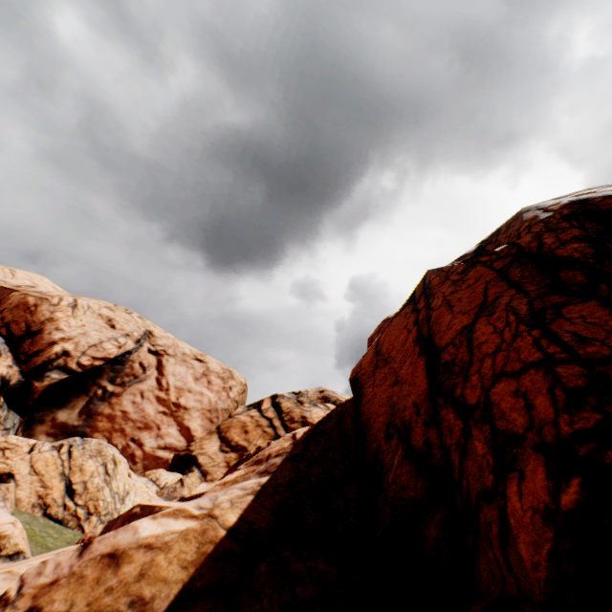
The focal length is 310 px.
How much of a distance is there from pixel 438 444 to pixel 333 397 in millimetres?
36137

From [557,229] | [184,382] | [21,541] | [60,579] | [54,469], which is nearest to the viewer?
[60,579]

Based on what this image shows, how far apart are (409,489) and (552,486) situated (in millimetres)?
4185

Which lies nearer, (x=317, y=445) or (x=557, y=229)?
(x=557, y=229)

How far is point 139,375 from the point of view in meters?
34.4

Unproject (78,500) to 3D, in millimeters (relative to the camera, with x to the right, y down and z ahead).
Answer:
(-13580, 11636, 18297)

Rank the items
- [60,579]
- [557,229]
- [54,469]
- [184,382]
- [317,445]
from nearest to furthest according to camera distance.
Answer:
[60,579], [557,229], [317,445], [54,469], [184,382]

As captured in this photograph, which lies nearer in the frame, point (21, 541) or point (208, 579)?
point (208, 579)

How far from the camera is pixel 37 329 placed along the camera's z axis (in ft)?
93.4

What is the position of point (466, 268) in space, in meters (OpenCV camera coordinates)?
(5.51, -1.30, 10.53)

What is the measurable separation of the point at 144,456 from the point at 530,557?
34961 mm

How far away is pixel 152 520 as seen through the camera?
24.8 feet

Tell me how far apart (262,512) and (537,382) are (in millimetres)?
7530

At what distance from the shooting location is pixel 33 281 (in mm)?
38281

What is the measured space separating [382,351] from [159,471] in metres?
24.6

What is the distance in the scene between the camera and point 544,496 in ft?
15.7

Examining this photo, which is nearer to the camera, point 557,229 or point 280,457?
point 557,229

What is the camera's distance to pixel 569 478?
4.68m

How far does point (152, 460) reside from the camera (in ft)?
103

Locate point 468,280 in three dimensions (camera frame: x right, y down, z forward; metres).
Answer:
(5.29, -0.83, 9.98)

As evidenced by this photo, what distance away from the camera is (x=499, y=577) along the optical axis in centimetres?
509

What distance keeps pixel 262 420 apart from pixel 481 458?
33.3 meters

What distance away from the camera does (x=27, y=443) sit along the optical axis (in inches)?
784
